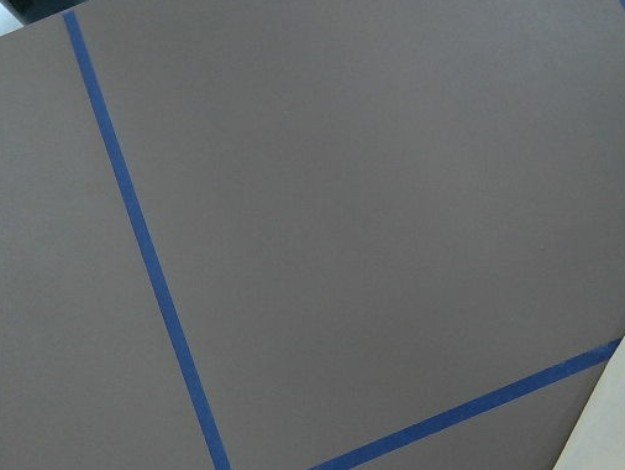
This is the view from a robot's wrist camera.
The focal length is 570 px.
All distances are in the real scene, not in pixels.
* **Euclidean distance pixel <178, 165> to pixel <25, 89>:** 14 cm.
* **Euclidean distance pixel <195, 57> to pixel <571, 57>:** 28 cm.
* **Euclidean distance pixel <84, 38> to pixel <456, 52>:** 29 cm.
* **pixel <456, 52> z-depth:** 43 cm.
